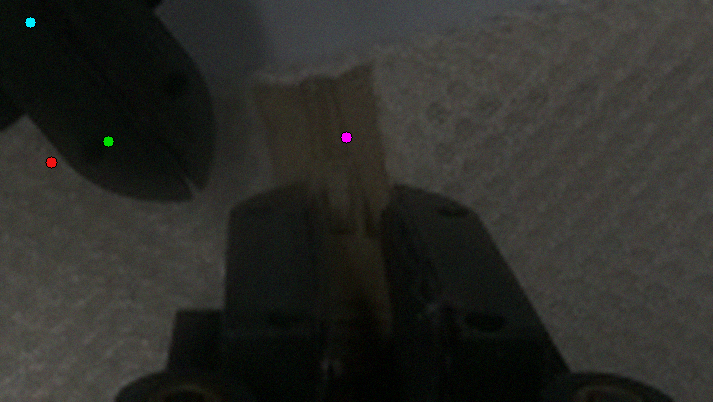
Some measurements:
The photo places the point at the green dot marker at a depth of 95 mm.
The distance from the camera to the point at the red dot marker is 122 mm.
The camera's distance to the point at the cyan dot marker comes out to 88 mm.
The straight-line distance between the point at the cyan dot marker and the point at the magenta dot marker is 40 mm.
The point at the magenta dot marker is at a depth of 110 mm.
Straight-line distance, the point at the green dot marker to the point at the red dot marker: 32 mm.
